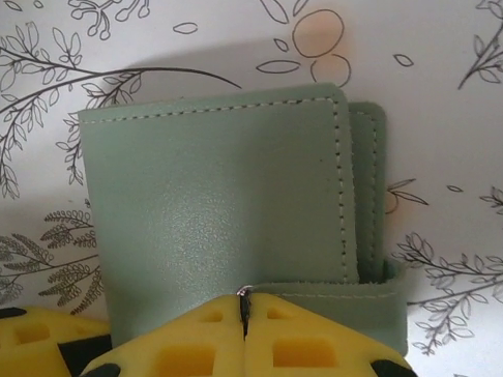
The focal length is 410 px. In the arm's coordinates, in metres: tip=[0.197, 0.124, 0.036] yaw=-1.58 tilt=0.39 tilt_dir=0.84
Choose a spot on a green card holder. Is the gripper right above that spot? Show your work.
Green card holder: pixel (220, 193)
Going straight down, the gripper lands at: (254, 296)
Error right in the image ~ -0.007 m
Error up in the image ~ 0.027 m
Image right, in the arm's axes = (cos(yaw), sin(yaw)) = (cos(-1.58), sin(-1.58)) = (-0.009, -1.000)
Image up, in the arm's axes = (-sin(yaw), cos(yaw)) = (1.000, -0.009)
Move = error right * image right + error up * image up = -0.007 * (-0.009, -1.000) + 0.027 * (1.000, -0.009) = (0.027, 0.007) m
Goal = tip + move = (0.197, 0.124) + (0.027, 0.007) = (0.224, 0.131) m
Length of the move = sqrt(0.027**2 + 0.007**2) = 0.028 m
Lined up (within 0.02 m)? 0.028 >= 0.02, so no
